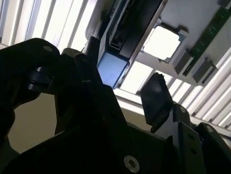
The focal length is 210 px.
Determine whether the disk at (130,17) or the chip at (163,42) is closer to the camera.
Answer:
disk
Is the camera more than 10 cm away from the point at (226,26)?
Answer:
Yes
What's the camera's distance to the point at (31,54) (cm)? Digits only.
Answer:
9.3
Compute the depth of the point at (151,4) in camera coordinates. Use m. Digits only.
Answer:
0.127
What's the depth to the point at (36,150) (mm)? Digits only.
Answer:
66
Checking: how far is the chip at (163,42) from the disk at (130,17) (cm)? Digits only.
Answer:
15.8
